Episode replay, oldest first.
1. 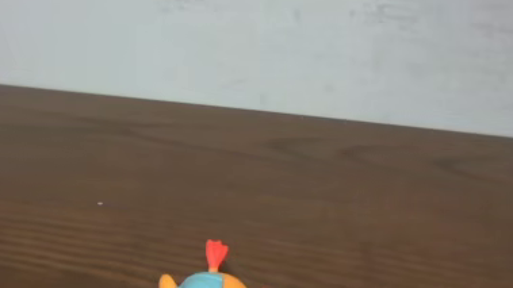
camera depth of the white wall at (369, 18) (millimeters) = 538
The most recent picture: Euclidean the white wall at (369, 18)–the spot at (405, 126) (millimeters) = 158
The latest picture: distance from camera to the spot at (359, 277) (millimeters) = 340
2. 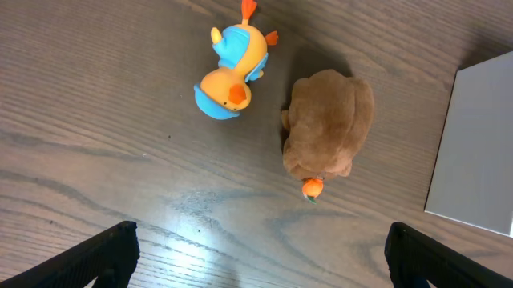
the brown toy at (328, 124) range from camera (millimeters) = 225
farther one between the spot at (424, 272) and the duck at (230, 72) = duck at (230, 72)
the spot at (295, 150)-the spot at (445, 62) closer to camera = spot at (295, 150)
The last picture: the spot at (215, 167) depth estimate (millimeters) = 295
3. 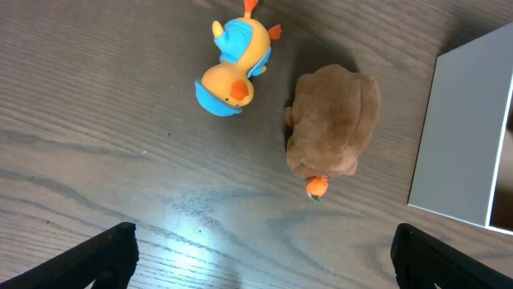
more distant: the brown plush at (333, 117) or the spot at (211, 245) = spot at (211, 245)
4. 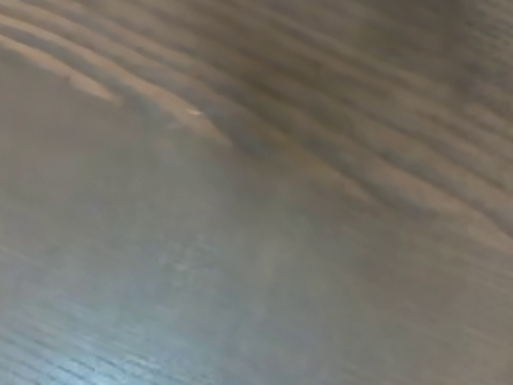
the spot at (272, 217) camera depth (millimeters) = 310
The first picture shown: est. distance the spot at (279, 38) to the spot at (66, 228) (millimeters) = 339
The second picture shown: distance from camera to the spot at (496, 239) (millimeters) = 328
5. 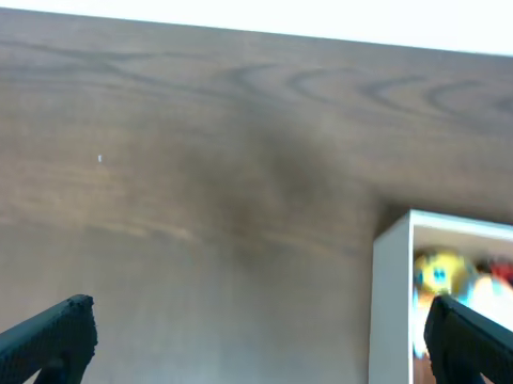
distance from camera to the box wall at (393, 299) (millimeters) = 317
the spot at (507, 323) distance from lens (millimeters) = 286
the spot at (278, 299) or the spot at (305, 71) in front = spot at (278, 299)
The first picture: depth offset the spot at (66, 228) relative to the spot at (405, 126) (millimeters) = -231
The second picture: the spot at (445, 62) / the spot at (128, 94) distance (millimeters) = 391
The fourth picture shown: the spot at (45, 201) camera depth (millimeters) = 304
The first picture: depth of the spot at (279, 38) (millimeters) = 564
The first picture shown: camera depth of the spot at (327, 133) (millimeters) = 570
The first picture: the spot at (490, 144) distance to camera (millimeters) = 571
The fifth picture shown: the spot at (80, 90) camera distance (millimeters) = 485
